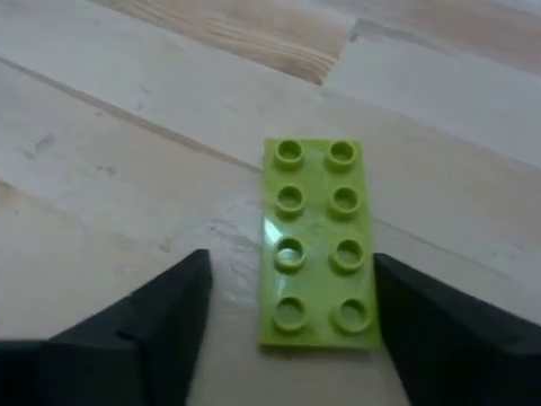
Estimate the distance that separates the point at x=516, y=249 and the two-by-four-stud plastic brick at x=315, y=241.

55 millimeters

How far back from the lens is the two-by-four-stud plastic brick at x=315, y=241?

98 millimeters

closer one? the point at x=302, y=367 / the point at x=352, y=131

The point at x=302, y=367

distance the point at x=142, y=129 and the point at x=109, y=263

42 millimeters

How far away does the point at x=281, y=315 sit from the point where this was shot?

90 millimeters

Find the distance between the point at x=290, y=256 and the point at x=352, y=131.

44 millimeters

